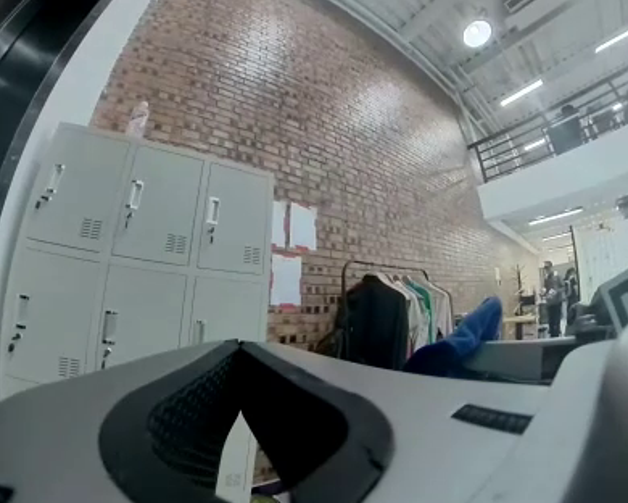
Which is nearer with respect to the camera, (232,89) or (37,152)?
(37,152)

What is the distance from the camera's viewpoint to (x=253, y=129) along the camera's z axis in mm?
1471

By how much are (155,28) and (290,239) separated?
1873mm

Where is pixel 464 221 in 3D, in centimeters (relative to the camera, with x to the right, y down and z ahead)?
(226.1, -38.1, 354.6)

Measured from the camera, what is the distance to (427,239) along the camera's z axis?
265.3cm

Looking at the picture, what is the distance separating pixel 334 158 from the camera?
6.259 ft

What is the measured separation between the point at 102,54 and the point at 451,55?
6.714m

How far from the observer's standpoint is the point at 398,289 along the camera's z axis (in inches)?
58.90

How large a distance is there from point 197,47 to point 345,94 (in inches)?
59.67

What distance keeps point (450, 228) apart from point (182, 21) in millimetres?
3651

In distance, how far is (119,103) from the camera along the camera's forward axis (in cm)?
92.3

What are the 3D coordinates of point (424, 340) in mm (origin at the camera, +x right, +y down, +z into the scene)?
(664, 531, 1450)

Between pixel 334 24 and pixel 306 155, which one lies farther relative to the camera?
pixel 334 24

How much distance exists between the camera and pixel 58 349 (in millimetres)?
451

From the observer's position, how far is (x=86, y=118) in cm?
76.2

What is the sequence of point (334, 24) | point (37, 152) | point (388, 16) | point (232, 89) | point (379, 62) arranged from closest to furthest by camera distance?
point (37, 152) < point (232, 89) < point (334, 24) < point (379, 62) < point (388, 16)

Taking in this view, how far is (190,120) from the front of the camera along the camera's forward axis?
1.195 metres

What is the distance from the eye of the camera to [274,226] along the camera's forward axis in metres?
1.458

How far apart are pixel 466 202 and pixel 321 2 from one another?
12.342 feet

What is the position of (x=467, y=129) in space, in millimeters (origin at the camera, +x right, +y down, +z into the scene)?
(3765, -2661, 5145)

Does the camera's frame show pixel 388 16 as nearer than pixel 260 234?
No

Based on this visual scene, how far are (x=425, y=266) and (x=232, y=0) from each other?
3.330 metres

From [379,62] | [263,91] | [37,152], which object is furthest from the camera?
[379,62]
